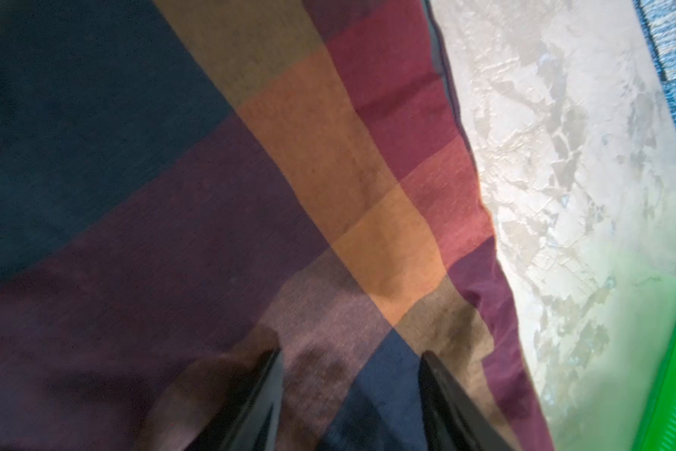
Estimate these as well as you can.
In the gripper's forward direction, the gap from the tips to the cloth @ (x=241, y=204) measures 1.5 cm.
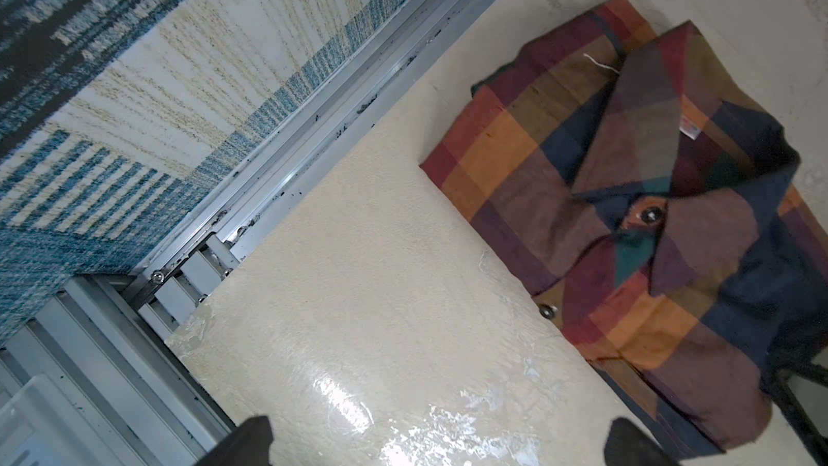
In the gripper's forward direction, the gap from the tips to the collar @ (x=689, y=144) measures 21.8 cm.
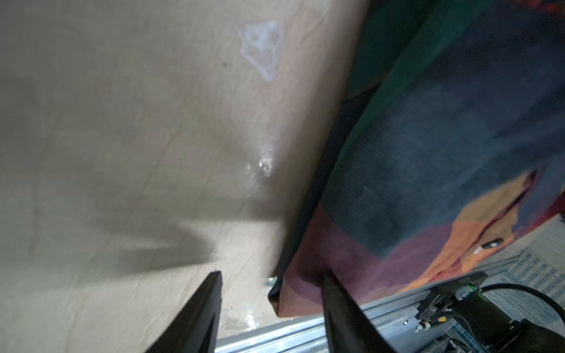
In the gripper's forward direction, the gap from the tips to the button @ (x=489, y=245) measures 8.3 cm.
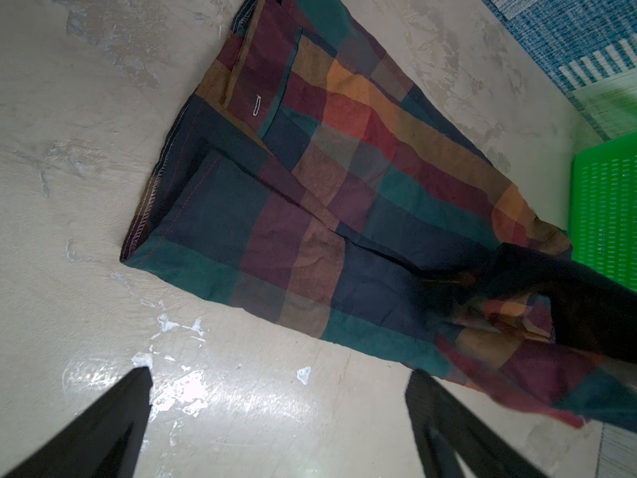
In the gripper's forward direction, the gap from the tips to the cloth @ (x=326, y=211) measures 20.3 cm.
